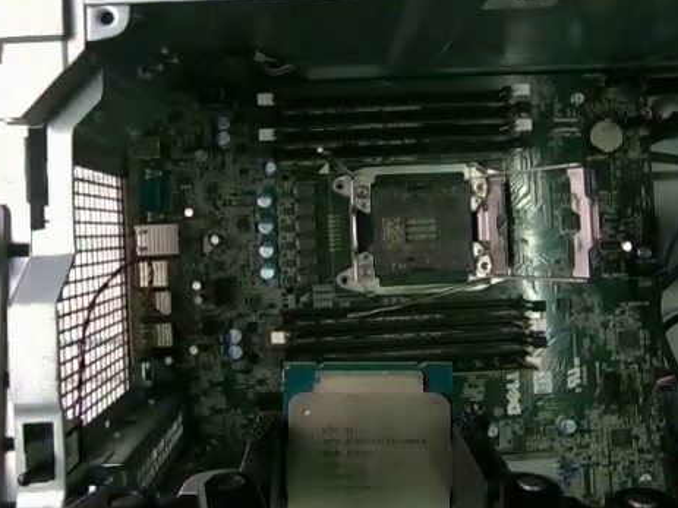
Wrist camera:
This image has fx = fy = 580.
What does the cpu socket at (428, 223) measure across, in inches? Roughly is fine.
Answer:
4
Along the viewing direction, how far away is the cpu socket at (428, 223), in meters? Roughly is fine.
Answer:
0.34
